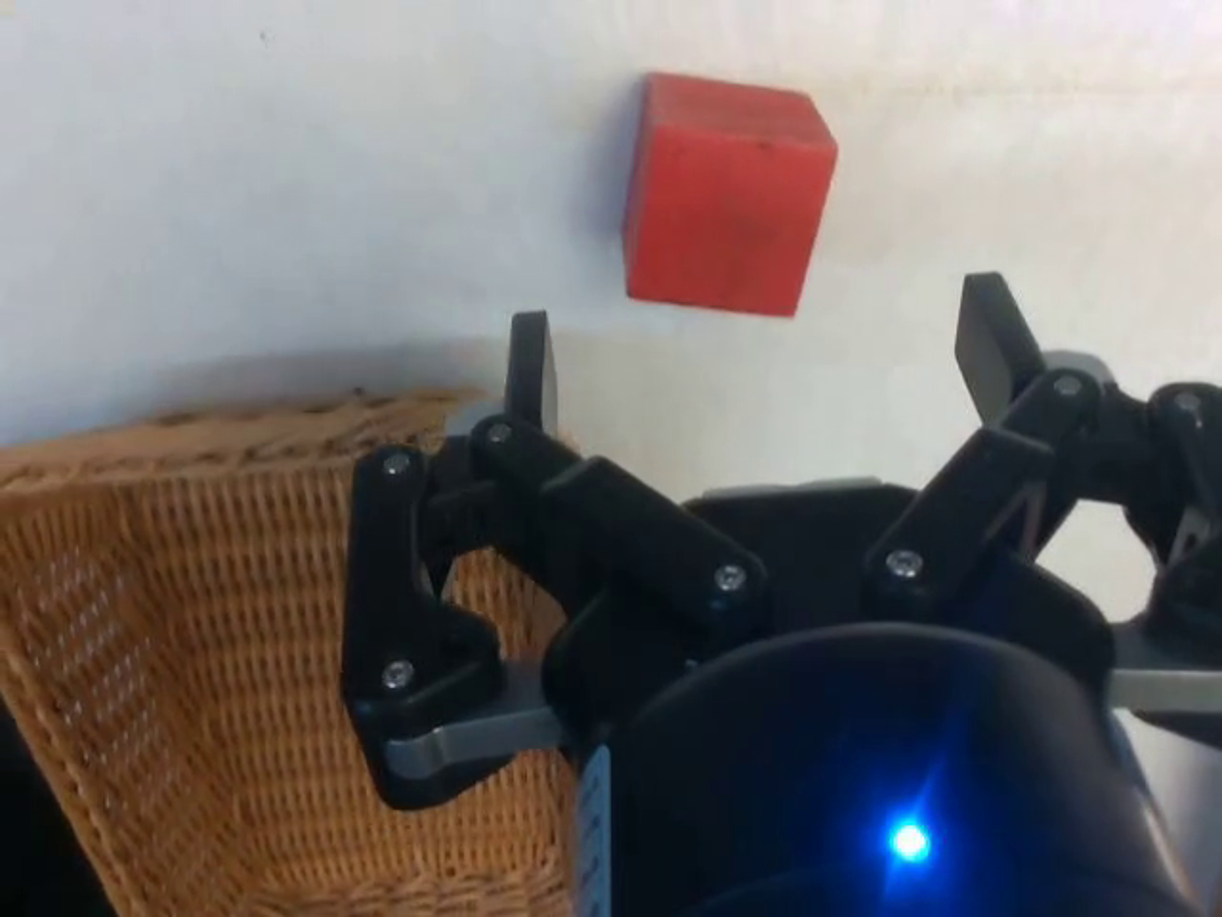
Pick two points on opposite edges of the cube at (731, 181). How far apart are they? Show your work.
Actual size ≈ 6.6 cm
Edges: (715, 308), (744, 84)
Apparent size = √((744 - 715)² + (308 - 84)²) = 226 px
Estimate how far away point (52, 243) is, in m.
0.361
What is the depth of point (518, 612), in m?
0.438
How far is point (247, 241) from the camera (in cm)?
36.3
